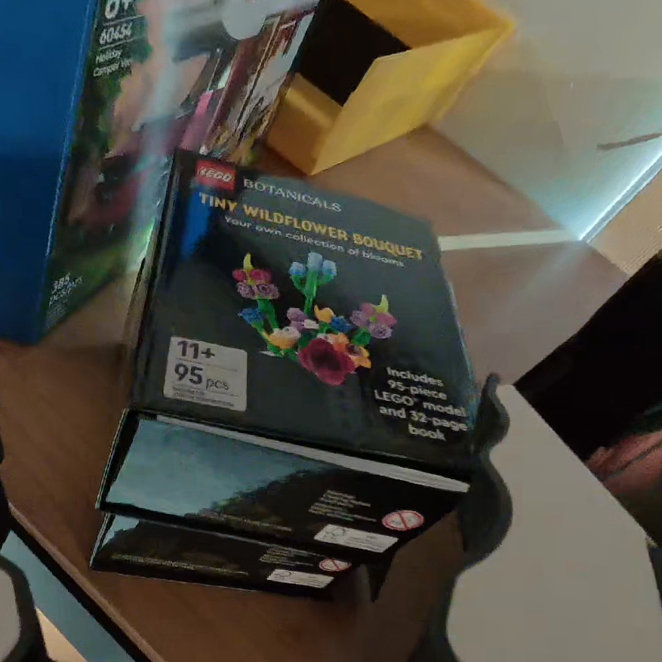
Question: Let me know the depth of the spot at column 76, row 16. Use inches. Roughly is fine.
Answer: 8 in

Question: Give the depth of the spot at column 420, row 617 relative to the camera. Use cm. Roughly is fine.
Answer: 28 cm

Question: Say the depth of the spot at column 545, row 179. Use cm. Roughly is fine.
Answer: 71 cm

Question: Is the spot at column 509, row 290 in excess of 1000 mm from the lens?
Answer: No

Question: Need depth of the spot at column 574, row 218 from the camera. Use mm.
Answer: 701 mm

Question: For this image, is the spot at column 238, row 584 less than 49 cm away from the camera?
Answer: Yes

